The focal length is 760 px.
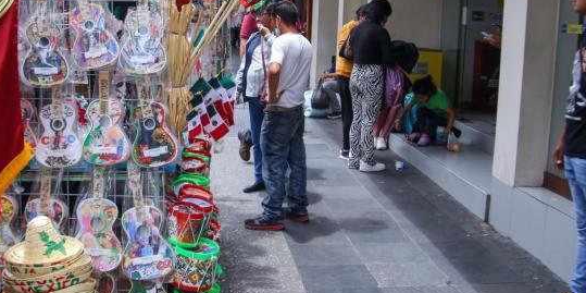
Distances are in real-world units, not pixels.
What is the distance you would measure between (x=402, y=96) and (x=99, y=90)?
5.28 metres

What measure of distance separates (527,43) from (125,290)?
352 cm

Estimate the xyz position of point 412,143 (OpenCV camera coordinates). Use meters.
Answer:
(1.37, -0.04, 8.87)

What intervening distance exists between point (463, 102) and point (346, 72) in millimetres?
1957

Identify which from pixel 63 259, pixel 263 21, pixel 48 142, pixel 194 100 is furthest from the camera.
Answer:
pixel 263 21

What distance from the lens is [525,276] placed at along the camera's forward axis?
17.4 ft

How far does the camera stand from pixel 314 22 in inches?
653

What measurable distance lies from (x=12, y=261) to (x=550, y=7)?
432 cm

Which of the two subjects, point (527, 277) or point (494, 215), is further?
point (494, 215)

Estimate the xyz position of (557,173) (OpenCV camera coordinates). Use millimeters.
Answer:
(1956, 199, 5811)

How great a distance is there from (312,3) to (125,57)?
53.5 feet

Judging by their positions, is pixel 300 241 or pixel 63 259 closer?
pixel 63 259

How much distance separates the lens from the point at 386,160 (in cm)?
907

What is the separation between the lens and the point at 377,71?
7.91 m

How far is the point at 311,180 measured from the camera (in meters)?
8.16

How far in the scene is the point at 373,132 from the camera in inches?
328

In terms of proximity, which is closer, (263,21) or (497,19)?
(263,21)

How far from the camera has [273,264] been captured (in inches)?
217

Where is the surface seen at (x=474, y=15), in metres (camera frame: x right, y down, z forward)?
(2.37, -1.71, 10.09)

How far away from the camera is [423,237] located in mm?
6206

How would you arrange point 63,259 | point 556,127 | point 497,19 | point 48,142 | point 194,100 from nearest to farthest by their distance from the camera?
1. point 63,259
2. point 48,142
3. point 194,100
4. point 556,127
5. point 497,19

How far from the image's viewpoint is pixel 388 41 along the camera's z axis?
25.8ft

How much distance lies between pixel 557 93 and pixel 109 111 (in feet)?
11.6
